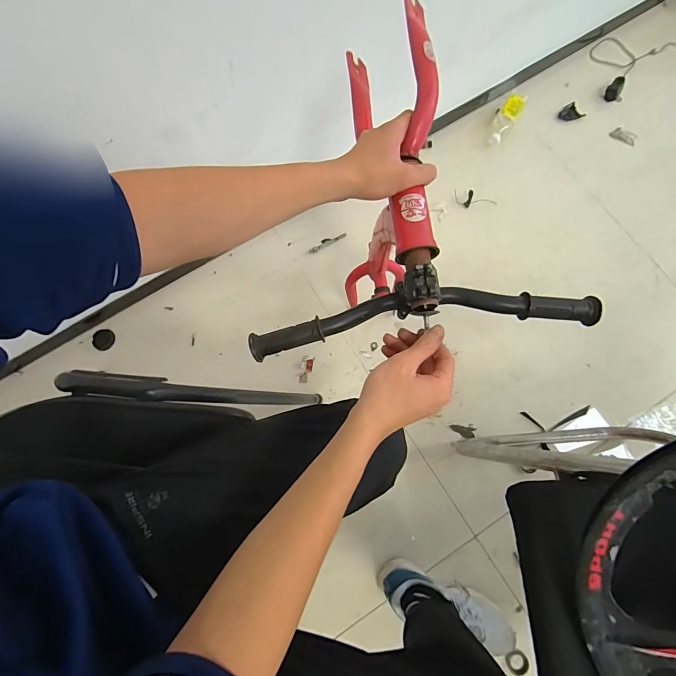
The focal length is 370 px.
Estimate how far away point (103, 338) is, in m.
0.950
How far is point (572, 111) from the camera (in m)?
1.080
